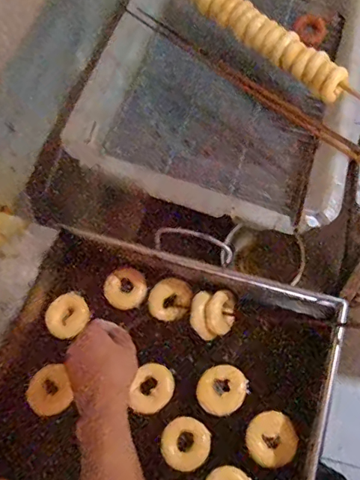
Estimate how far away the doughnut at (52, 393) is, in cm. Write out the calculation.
Opposite edges: (49, 364), (49, 416)
Physical span ≈ 8.1 cm
Apparent span = 416 - 364 = 52 px
Focal length ≈ 460 px
Distance from the camera = focal length · physical span / apparent span = 460 · 8.1 / 52 = 71.7 cm
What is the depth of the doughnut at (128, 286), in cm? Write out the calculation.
Opposite edges: (103, 289), (147, 289)
Physical span ≈ 7.6 cm
Apparent span = 147 - 103 = 44 px
Distance from the camera = focal length · physical span / apparent span = 460 · 7.6 / 44 = 79.5 cm
